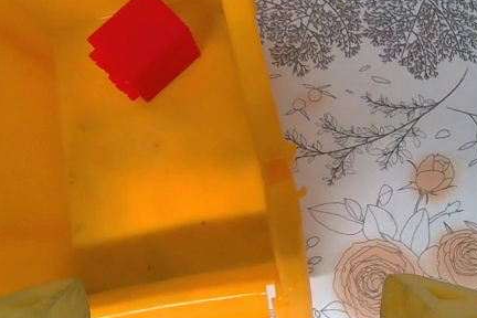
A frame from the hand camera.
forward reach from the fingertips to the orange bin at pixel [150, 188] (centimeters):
11
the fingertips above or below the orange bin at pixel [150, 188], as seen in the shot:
below
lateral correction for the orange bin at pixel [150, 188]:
left
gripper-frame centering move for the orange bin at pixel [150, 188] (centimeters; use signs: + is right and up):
(-4, -4)
